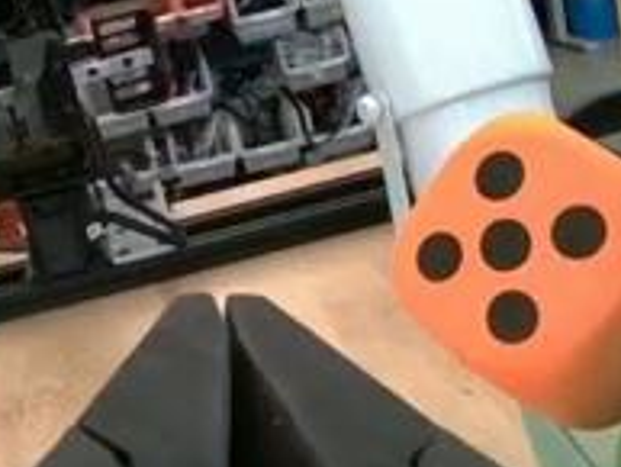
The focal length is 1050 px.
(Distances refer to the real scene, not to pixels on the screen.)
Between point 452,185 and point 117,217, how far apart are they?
0.45 meters

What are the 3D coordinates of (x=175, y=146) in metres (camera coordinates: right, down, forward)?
(-0.293, -0.184, 2.195)

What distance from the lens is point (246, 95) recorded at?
2209 mm

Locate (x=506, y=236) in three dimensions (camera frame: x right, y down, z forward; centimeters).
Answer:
(5.8, 0.0, 33.7)

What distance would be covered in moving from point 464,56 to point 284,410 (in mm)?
538

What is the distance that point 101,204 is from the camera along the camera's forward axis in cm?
75.2

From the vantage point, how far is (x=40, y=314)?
725 millimetres

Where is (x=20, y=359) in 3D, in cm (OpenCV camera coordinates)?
(-18.8, 8.2, 65.8)

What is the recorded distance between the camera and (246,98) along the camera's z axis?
2.21m

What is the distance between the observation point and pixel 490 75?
23.70 inches

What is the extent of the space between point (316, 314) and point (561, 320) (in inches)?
12.73

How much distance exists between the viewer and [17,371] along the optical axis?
25.10 inches

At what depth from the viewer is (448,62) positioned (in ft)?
1.97

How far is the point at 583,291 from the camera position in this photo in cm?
32.3

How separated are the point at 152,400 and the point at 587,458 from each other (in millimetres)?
299

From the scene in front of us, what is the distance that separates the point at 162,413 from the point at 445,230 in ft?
0.91

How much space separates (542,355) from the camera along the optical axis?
32.8 cm

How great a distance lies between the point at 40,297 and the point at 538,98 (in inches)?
13.98
